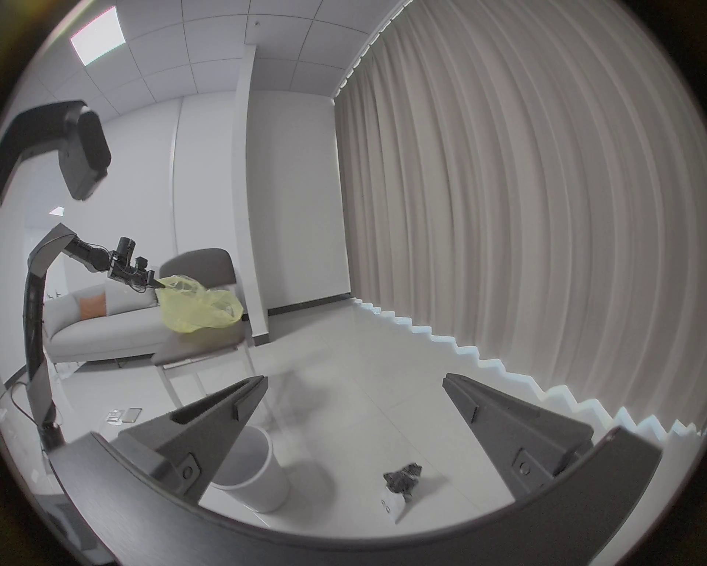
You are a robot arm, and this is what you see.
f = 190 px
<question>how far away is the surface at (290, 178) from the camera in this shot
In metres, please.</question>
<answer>2.07 meters</answer>
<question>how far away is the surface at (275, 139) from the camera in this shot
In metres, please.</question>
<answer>1.90 meters</answer>
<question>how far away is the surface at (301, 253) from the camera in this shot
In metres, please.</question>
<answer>2.23 meters</answer>
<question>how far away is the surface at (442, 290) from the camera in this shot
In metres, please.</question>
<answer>1.21 meters</answer>
